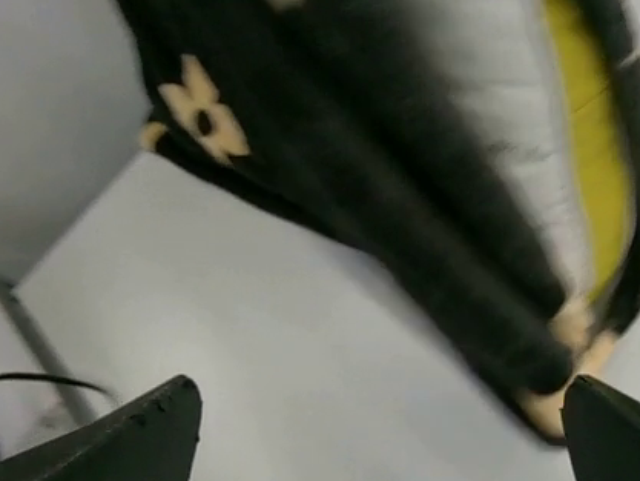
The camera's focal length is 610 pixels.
The z-distance from the camera to the spot at pixel [491, 446] is 41 centimetres.
Measured from the camera, the farther of the spot at pixel [77, 37] and the spot at pixel [254, 449] is the spot at pixel [77, 37].
Between the spot at pixel [309, 477] and the spot at pixel [203, 262], the one lying at greater depth is the spot at pixel [203, 262].
Along the camera's viewing axis, the spot at pixel [272, 331] is 54 centimetres out.
Measured from the camera, the spot at pixel [155, 317] is 60 centimetres away.
A string stretched from the spot at pixel [77, 37] to the spot at pixel [309, 477] would measure 51 centimetres.
